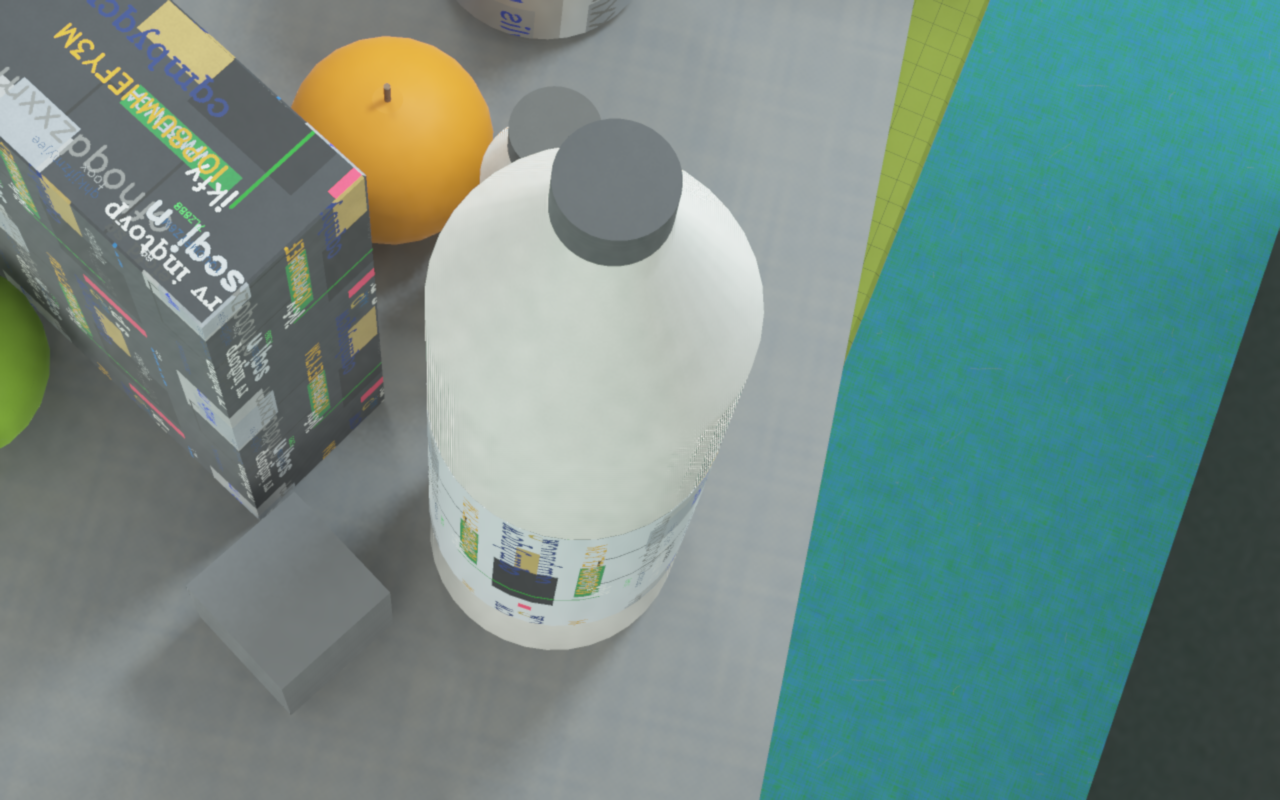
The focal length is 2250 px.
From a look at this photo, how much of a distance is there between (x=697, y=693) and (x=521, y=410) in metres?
0.254

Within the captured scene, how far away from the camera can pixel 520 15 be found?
840mm

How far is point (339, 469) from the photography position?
2.637 ft

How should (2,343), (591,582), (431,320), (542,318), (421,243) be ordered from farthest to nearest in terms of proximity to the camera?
1. (421,243)
2. (2,343)
3. (591,582)
4. (431,320)
5. (542,318)

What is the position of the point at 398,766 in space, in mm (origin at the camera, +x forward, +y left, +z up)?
(773, 83, -126)

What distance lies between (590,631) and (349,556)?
87 millimetres

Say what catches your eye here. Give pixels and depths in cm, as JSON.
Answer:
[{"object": "bottle", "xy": [580, 380], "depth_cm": 55.0}]

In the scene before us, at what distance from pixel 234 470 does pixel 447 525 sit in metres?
0.087

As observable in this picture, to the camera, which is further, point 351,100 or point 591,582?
point 351,100

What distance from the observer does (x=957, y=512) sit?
1.649m

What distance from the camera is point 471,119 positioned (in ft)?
2.586

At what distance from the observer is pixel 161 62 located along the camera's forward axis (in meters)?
0.627

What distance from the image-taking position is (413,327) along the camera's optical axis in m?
0.823

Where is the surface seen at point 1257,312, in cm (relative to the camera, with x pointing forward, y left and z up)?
(169.3, -46.4, 6.6)

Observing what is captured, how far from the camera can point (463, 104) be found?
0.787 metres

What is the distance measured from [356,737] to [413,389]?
127 mm

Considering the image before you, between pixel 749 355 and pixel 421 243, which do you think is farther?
pixel 421 243

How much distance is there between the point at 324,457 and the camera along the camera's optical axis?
803 mm
